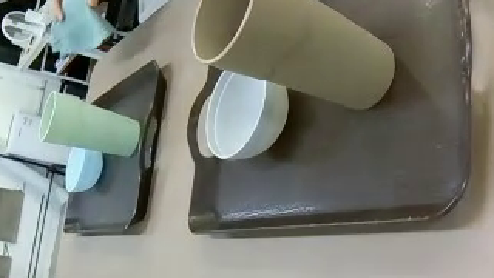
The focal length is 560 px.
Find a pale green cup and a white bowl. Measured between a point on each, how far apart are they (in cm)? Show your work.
Pale green cup: at (76, 124), depth ≈ 88.2 cm
White bowl: at (261, 116), depth ≈ 52.5 cm
Gap across the image ≈ 24.6 cm
Depth gap = 88.2 - 52.5 = 35.7 cm
Distance = √(gap across the image² + depth gap²) = √(24.6² + 35.7²) = 43.4 cm
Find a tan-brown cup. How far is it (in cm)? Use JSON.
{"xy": [258, 28], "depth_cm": 37.3}
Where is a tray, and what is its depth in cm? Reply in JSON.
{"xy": [385, 164], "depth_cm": 44.4}
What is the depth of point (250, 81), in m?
0.600
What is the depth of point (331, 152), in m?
0.507
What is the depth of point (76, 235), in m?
1.155
